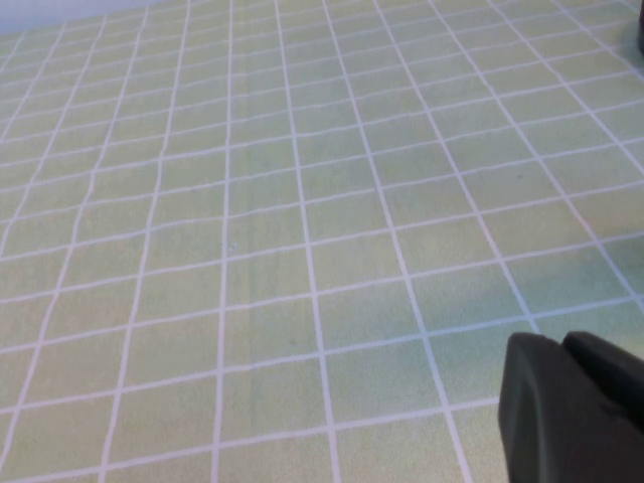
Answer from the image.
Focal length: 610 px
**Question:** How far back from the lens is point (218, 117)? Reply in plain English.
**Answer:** I'd estimate 46.4 cm.

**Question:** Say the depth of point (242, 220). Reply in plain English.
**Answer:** Around 36.5 cm.

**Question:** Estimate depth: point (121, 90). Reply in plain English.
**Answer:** Depth: 52.6 cm.

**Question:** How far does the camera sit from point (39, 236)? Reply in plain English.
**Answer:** Roughly 38.5 cm.

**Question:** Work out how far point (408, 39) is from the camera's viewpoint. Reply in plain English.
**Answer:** 50.8 cm.

